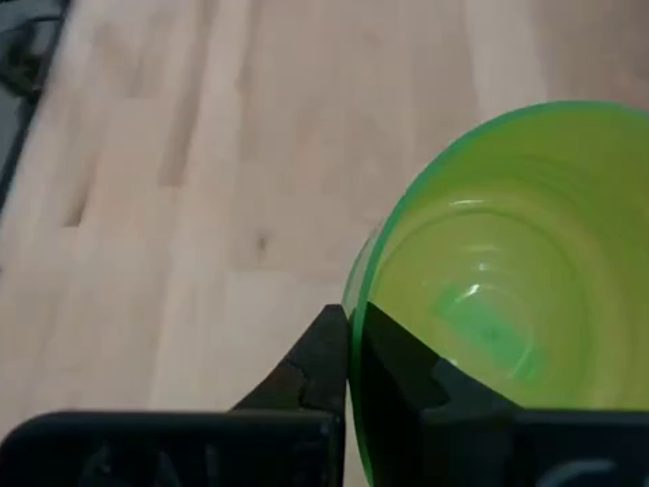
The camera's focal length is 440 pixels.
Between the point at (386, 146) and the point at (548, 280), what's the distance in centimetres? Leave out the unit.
20.5
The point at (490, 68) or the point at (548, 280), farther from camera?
point at (490, 68)
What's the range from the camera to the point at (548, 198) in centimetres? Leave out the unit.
14.0
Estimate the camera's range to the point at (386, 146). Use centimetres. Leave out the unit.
33.3
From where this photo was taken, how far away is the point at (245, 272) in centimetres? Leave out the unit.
31.5
